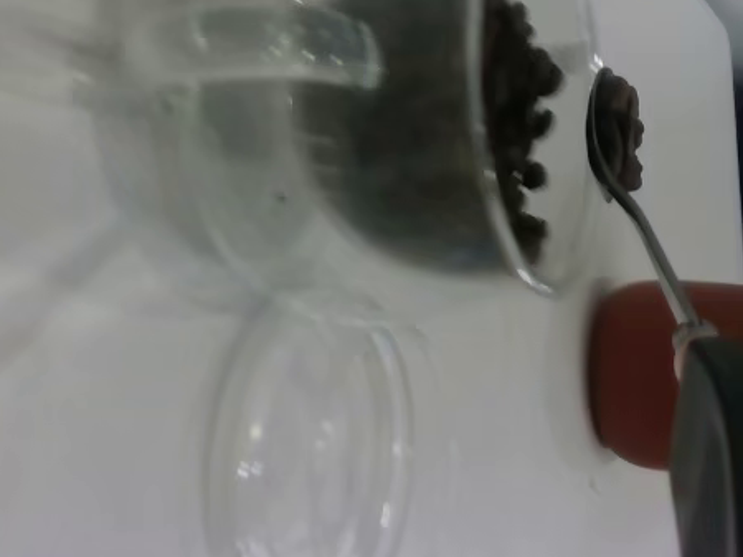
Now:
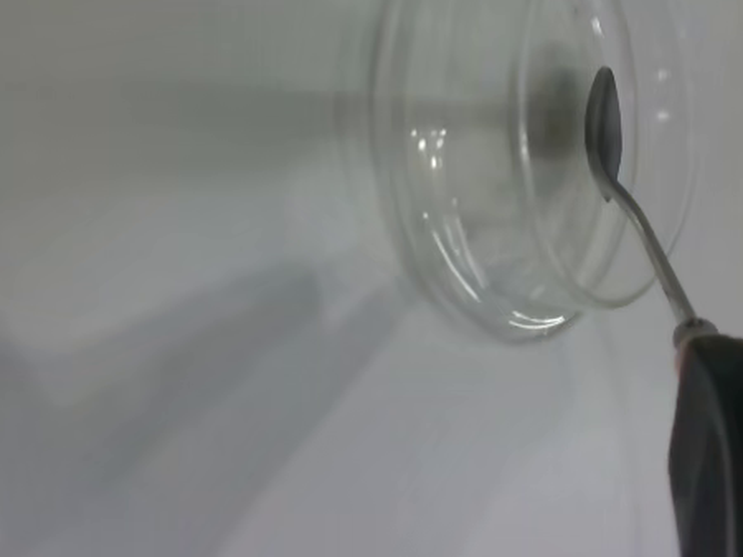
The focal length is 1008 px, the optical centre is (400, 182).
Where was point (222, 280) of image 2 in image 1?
out of view
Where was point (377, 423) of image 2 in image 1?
out of view
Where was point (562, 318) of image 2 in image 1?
out of view
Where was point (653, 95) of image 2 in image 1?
[430, 388]
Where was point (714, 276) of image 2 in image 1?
[485, 527]
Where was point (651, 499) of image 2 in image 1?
out of view
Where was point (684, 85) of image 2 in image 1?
[456, 372]
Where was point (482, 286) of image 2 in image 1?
out of view
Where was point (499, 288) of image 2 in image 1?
out of view
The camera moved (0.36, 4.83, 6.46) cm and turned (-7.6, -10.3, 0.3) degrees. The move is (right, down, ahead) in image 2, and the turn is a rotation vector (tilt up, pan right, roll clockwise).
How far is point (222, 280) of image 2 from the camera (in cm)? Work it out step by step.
Match in image 1: out of view, so can't triangulate
Depth by eye: about 15.5 cm
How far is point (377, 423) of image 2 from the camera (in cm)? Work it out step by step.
Match in image 1: out of view, so can't triangulate
Depth by eye: about 18.5 cm
